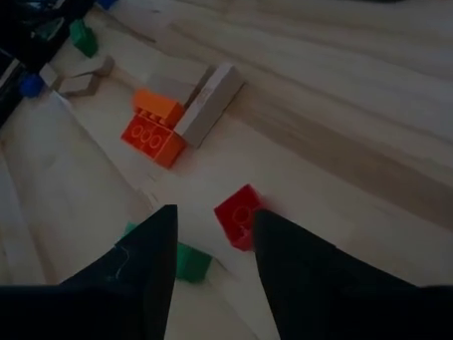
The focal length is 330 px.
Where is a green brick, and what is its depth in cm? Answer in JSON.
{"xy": [192, 259], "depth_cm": 22.5}
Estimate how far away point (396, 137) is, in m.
0.20
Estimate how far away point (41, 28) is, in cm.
57.4
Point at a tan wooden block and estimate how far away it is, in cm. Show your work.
Position in the image: (223, 85)
Edge pixels: (185, 138), (235, 68)
Apparent size = √((235 - 185)² + (138 - 68)²) = 86 px
True size ≈ 7.6 cm
Depth = focal length × true size / apparent size = 330 × 7.6 / 86 = 29.2 cm
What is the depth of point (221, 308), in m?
0.22
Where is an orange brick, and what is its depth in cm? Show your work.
Position in the image: (155, 140)
Edge pixels: (144, 153), (163, 126)
Apparent size = √((163 - 144)² + (153 - 126)²) = 33 px
True size ≈ 3.1 cm
Depth = focal length × true size / apparent size = 330 × 3.1 / 33 = 31.0 cm
